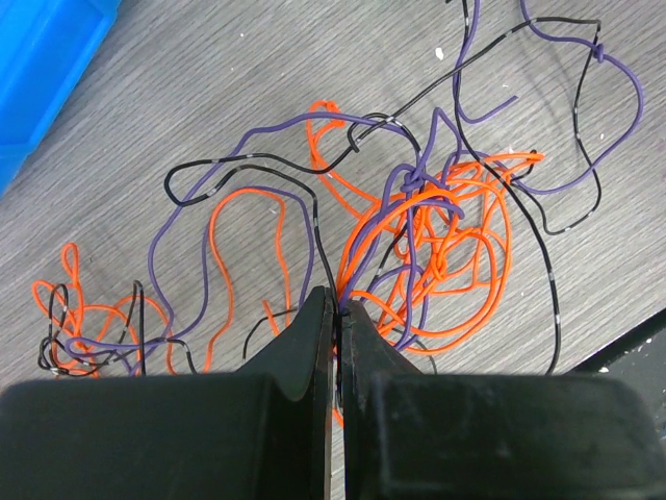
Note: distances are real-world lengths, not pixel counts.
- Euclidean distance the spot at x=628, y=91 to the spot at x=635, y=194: 5.4 centimeters.
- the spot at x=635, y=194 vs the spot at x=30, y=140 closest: The spot at x=30, y=140.
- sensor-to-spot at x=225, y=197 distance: 23.1 centimeters.
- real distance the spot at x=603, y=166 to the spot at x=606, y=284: 6.6 centimeters.
